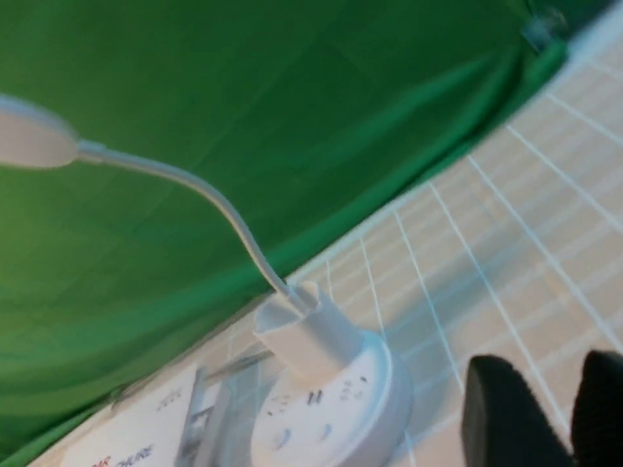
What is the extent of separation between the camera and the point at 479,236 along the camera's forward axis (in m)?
0.492

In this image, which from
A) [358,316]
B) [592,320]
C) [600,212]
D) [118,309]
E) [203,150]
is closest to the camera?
[592,320]

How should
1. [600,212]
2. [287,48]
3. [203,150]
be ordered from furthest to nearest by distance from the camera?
[203,150]
[287,48]
[600,212]

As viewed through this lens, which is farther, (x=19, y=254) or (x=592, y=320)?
(x=19, y=254)

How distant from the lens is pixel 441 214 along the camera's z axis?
1.830ft

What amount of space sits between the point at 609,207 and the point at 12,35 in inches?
22.00

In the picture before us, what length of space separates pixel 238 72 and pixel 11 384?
19.47 inches

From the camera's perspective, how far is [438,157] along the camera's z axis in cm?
63.2

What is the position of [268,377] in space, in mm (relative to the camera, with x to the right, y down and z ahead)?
(-41, 137, 558)

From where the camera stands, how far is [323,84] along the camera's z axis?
0.609 metres

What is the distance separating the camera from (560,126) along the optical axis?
52.5 centimetres

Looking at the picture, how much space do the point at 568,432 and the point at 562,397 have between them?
23 mm

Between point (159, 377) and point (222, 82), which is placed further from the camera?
point (159, 377)

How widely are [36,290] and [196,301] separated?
18.8 cm

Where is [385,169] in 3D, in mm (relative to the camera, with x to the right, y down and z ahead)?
(82, -71, 649)

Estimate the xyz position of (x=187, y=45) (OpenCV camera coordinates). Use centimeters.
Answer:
(-12.2, -18.5, 58.9)

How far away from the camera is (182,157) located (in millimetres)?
641

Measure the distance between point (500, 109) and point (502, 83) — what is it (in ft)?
0.088

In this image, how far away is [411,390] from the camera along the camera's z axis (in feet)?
1.332

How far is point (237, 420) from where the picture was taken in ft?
1.768

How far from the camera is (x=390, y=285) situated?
52.9 centimetres

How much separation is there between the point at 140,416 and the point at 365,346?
0.877 feet
